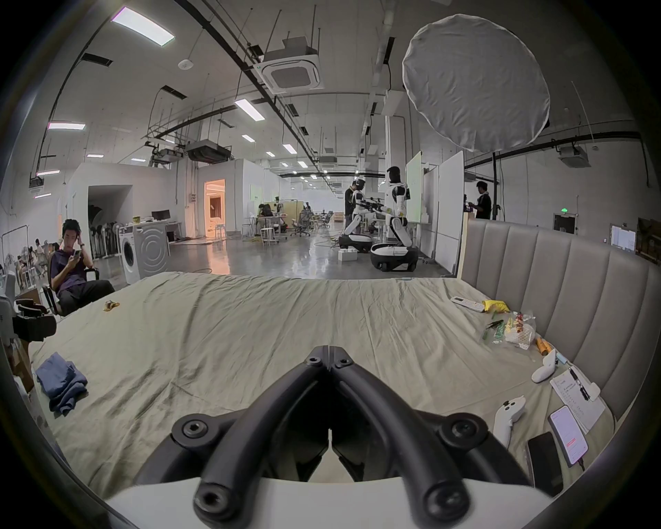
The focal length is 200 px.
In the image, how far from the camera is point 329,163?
7127mm

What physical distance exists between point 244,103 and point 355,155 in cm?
523.1

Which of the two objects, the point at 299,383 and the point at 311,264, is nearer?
the point at 299,383

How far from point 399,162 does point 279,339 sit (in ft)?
20.606

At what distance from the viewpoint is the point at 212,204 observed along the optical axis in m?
6.523

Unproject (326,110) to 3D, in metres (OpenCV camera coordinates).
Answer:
(-0.151, -5.514, 5.591)

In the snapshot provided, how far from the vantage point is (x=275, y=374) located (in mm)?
374

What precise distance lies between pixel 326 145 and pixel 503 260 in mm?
8277

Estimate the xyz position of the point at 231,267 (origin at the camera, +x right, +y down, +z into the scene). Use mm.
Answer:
(-1810, 41, 3264)

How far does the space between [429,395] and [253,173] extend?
804.9 cm

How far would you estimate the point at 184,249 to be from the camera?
15.648 feet

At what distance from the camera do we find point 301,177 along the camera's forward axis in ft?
23.105

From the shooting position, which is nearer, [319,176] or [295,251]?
[295,251]

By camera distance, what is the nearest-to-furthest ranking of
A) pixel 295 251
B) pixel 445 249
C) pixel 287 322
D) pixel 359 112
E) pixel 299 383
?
pixel 299 383 < pixel 287 322 < pixel 445 249 < pixel 295 251 < pixel 359 112

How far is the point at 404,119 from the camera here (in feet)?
15.958

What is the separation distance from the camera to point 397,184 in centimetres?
257.2

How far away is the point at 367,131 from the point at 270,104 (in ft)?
13.404

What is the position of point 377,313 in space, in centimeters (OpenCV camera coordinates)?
(16.3, 16.8, 65.4)

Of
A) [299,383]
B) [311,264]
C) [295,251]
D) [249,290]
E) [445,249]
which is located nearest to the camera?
[299,383]

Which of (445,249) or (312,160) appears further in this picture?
(312,160)

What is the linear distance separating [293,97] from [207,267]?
6.035m

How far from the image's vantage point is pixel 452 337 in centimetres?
48.0

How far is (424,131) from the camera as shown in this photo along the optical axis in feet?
17.327
